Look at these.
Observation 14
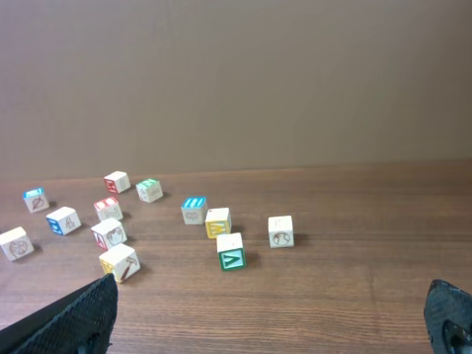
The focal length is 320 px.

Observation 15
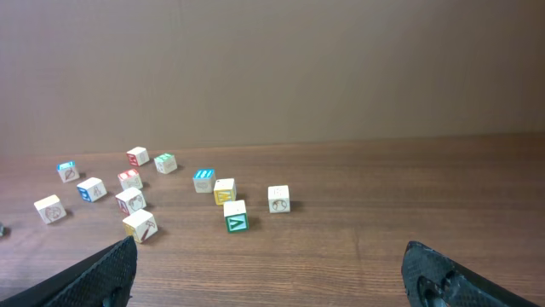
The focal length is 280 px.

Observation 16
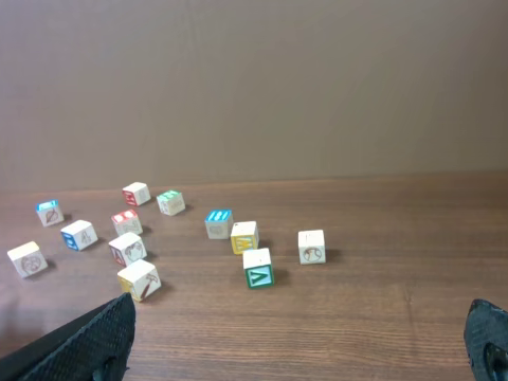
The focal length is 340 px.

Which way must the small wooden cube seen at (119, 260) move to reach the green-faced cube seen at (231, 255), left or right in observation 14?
right
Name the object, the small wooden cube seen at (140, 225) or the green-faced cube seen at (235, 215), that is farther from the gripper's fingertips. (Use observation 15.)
small wooden cube
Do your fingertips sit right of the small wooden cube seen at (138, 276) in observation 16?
yes
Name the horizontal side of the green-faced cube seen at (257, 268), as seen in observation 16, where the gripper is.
right
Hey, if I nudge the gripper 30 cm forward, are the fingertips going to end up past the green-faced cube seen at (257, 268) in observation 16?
yes
